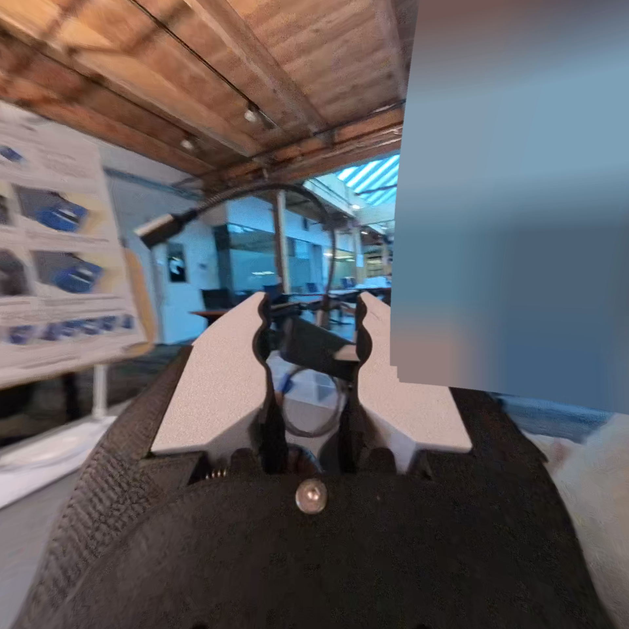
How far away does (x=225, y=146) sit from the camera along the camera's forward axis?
14.939 ft

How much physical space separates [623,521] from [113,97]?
500.7cm

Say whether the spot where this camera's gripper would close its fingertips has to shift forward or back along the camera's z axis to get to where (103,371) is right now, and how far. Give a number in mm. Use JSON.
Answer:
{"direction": "forward", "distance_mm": 360}

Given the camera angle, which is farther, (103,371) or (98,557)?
(103,371)

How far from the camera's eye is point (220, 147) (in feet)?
15.03

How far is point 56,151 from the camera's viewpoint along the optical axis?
49.3cm

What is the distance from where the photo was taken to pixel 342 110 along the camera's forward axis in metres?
3.82

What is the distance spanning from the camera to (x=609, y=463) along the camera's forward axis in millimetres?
188

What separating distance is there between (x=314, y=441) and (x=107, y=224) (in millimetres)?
579

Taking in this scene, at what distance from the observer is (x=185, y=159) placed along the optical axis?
470.5 centimetres

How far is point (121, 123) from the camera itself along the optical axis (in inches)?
149.14

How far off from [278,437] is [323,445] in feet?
0.31

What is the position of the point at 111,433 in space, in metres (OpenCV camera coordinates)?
(-0.049, 0.029, 0.064)

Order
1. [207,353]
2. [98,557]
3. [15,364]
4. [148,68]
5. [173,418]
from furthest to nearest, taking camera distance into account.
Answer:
[148,68]
[15,364]
[207,353]
[173,418]
[98,557]

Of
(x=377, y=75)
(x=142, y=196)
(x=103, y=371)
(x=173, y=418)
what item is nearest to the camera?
(x=173, y=418)

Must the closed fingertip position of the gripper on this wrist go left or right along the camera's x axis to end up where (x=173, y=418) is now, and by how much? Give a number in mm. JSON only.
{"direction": "left", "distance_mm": 35}

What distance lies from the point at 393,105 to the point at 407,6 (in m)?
0.96

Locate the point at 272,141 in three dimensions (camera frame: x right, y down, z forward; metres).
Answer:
(-0.716, -2.961, 4.522)

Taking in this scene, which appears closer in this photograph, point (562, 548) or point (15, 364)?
point (562, 548)

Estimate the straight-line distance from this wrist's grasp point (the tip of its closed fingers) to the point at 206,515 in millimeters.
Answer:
108

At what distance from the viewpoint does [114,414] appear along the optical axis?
583mm

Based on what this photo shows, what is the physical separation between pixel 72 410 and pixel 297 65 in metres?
3.93

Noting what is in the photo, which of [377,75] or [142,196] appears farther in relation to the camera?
[142,196]

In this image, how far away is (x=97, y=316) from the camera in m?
0.48

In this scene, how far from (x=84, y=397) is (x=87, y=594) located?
351.6 centimetres

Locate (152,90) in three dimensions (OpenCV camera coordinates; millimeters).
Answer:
(-1793, -2488, 2927)

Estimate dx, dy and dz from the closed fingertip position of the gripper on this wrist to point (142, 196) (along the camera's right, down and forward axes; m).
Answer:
(-3.048, -2.080, 4.538)
